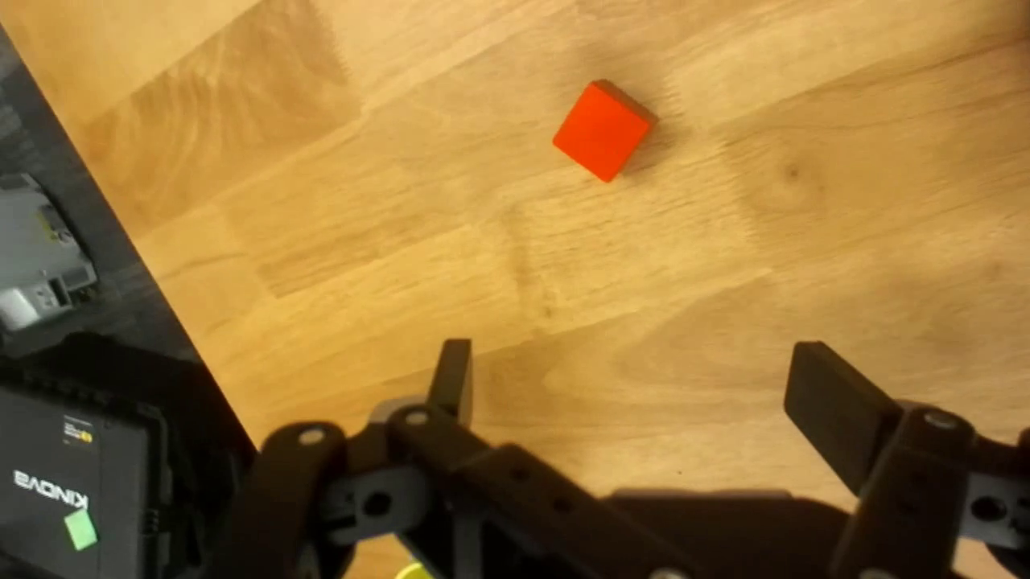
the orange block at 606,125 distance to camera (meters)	0.26
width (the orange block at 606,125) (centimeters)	3
